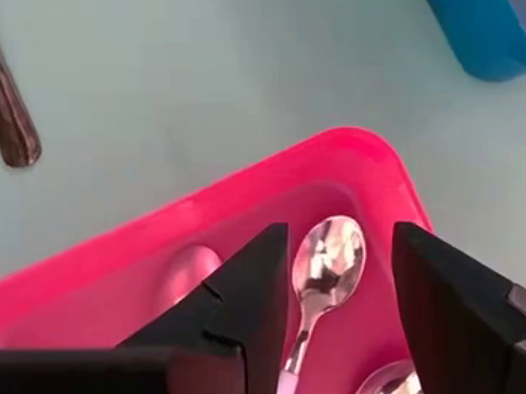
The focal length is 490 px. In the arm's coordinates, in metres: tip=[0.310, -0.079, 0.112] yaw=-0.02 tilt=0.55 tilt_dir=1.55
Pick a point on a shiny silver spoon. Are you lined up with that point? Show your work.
Shiny silver spoon: pixel (323, 266)
Going straight down, the gripper lands at: (329, 264)
Gap right in the picture ≈ -0.003 m
Gap up in the picture ≈ -0.001 m
Picture right, in the arm's axes = (cos(yaw), sin(yaw)) = (cos(-0.02), sin(-0.02)) = (1.000, -0.020)
Picture up, in the arm's axes = (-sin(yaw), cos(yaw)) = (0.020, 1.000)
Move = gap right × picture right + gap up × picture up = -0.003 × (1.000, -0.020) + (-0.001) × (0.020, 1.000) = (-0.003, -0.001) m
Goal = tip + move = (0.310, -0.079) + (-0.003, -0.001) = (0.307, -0.080) m
Distance to move = √((-0.003)² + (-0.001)²) = 0.003 m
Lined up (within 0.02 m)? 0.003 < 0.02, so yes
